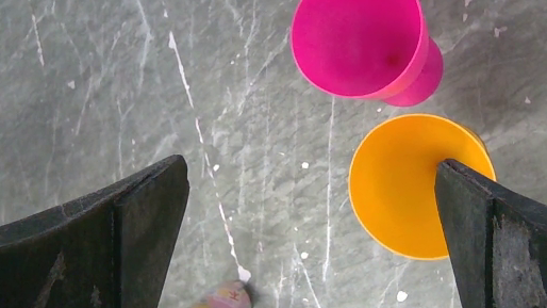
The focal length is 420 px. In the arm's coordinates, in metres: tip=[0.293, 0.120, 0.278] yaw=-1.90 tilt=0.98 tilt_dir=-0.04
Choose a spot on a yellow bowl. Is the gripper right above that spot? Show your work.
Yellow bowl: at (394, 167)
Spot straight below the gripper: (400, 150)
Error right in the image ≈ -0.006 m
Error up in the image ≈ -0.013 m
Image right, in the arm's axes = (cos(yaw), sin(yaw)) = (cos(-1.90), sin(-1.90)) = (-0.323, -0.946)
Image up, in the arm's axes = (-sin(yaw), cos(yaw)) = (0.946, -0.323)
Move = error right × image right + error up × image up = -0.006 × (-0.323, -0.946) + (-0.013) × (0.946, -0.323) = (-0.010, 0.010) m
New position = tip + move = (0.293, 0.120) + (-0.010, 0.010) = (0.283, 0.130) m
Length of the move = √((-0.010)² + 0.010²) = 0.014 m
Lined up (within 0.02 m)? 0.014 < 0.02, so yes
